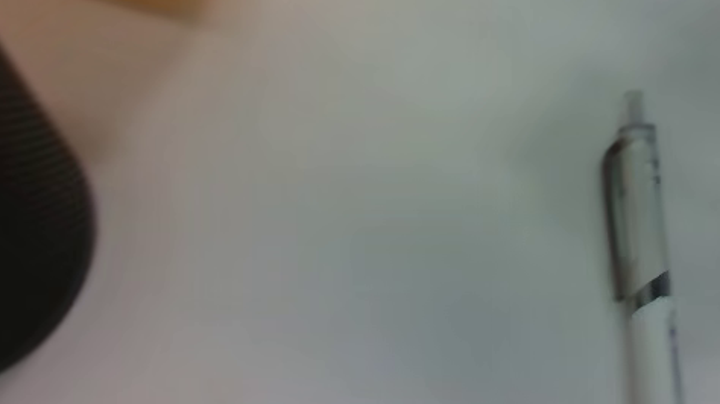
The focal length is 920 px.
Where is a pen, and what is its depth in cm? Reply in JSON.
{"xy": [629, 170], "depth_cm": 26.1}
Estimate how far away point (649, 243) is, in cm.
25.0
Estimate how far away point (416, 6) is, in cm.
28.3
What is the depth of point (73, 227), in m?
0.226
